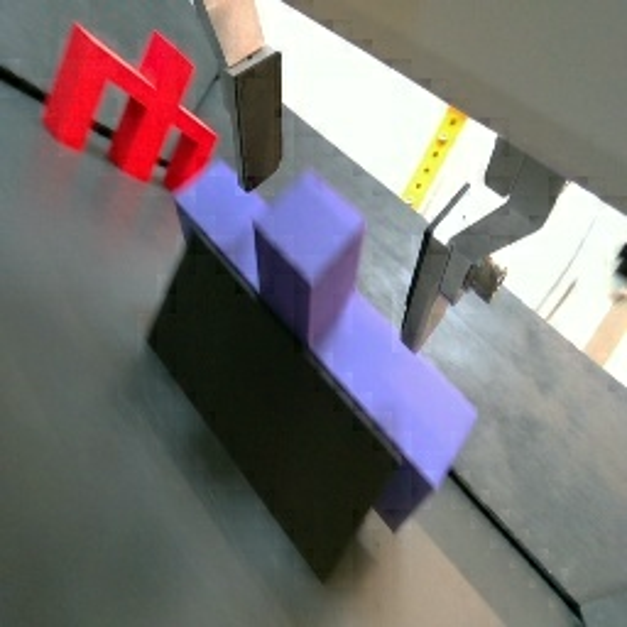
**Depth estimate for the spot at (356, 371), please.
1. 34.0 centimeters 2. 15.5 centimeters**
2

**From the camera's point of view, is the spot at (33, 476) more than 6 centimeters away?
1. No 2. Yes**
2

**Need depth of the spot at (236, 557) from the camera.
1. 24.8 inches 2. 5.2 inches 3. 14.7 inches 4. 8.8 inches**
2

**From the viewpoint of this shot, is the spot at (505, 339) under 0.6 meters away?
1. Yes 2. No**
1

